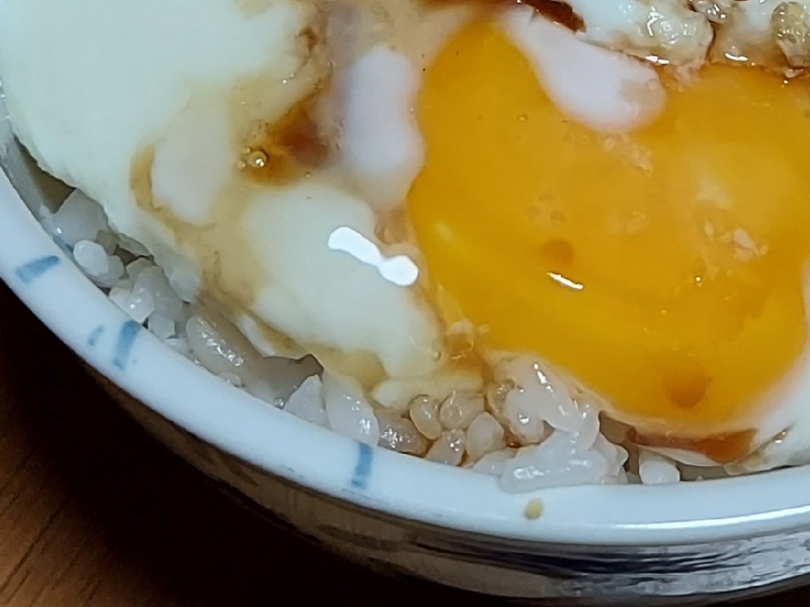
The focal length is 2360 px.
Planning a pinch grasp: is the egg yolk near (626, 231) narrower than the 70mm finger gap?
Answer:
yep
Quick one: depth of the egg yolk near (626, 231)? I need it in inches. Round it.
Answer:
Around 9in.
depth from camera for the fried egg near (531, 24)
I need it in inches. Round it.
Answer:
It's about 9in away.
